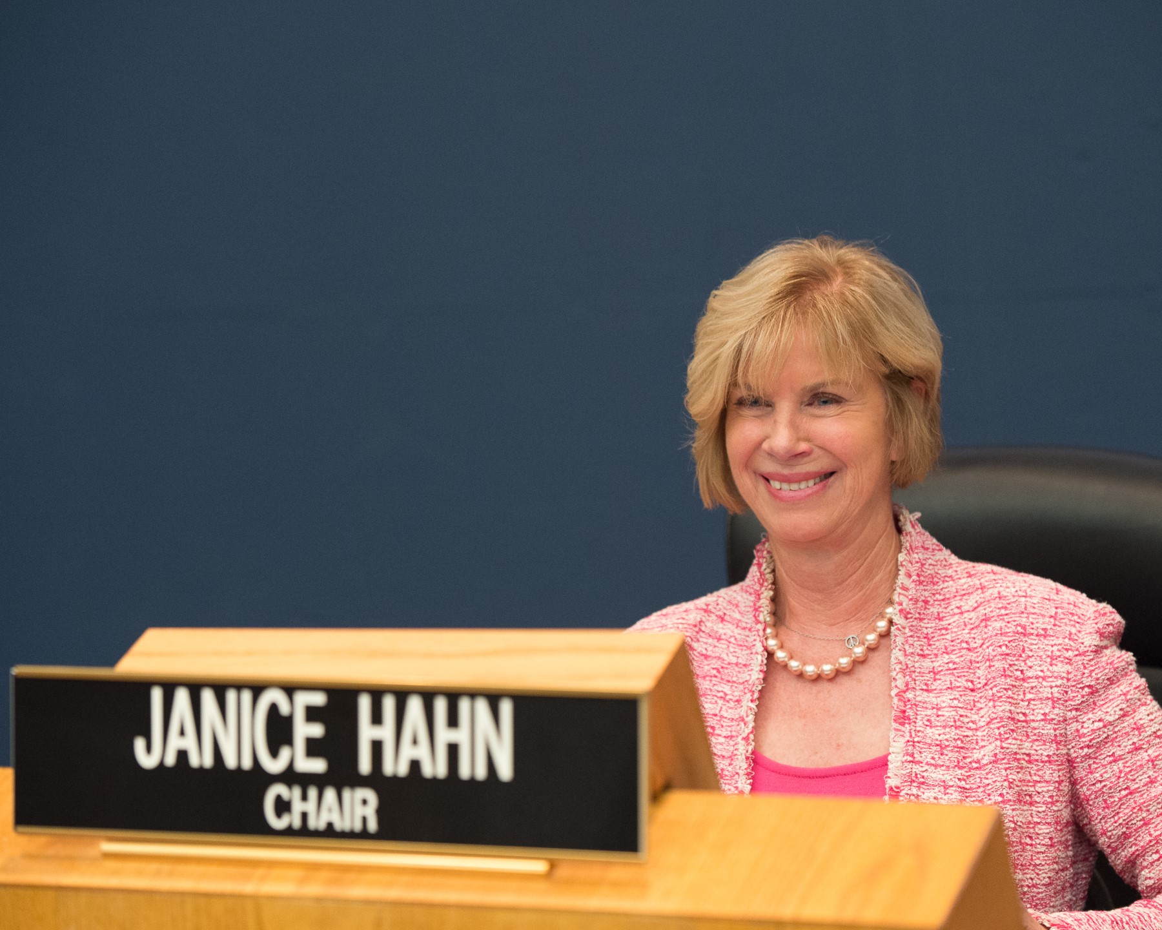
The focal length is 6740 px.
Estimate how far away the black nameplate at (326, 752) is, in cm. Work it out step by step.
Edge pixels: (11, 748), (645, 780)
Actual size ≈ 33.4 cm
Size in pixels = √((645 − 11)² + (780 − 748)²) = 635 px
Depth = focal length × actual size / size in pixels = 6740 × 33.4 / 635 = 354.5 cm
